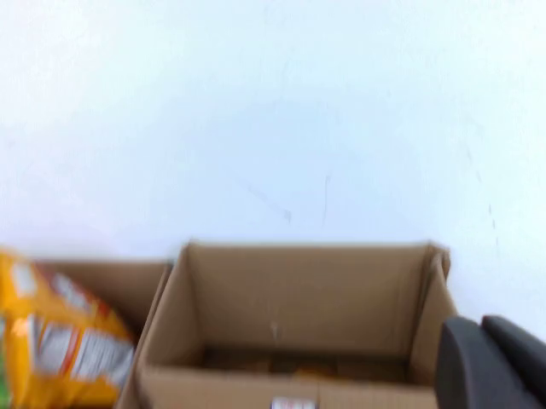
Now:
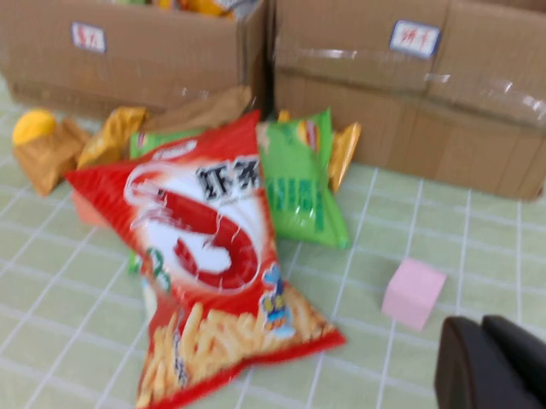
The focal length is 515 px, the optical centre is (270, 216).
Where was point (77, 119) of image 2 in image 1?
out of view
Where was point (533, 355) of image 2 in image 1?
on the gripper
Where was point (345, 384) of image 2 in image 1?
out of view
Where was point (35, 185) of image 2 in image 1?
out of view
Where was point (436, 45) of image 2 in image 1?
out of view
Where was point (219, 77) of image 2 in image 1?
out of view
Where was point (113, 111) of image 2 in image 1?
out of view
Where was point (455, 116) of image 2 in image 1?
out of view
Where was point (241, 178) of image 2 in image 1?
out of view
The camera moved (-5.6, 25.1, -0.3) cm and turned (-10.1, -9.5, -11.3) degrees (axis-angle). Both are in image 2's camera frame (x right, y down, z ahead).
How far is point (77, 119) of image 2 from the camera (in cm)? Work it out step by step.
In image 1: out of view, so can't triangulate
Depth ≈ 60.1 cm
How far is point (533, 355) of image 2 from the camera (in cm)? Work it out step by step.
In image 1: it moves with the camera, so can't triangulate
Depth ≈ 9.6 cm
